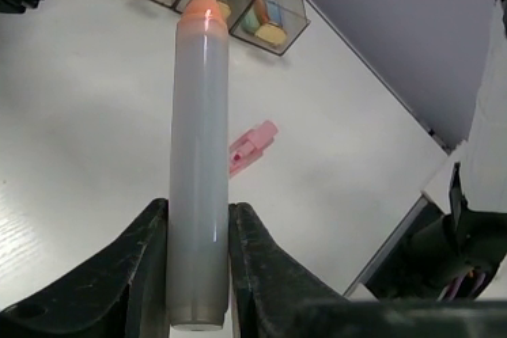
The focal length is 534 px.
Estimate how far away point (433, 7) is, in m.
0.770
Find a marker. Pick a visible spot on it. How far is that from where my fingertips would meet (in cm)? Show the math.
Where the fingertips would meet: pixel (202, 210), depth ≈ 14.9 cm
Marker: pixel (198, 132), depth ≈ 12.7 cm
Forward = object depth - fingertip depth = 12.7 - 14.9 = -2.2 cm
Right of the fingertips ≈ 0.0 cm
Down from the fingertips ≈ -2.1 cm
Total distance = √(forward² + right² + down²) = √((-2.2)² + 0.0² + (-2.1)²) = 3.0 cm
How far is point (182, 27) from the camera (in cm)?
14.0
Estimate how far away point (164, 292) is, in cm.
8.3
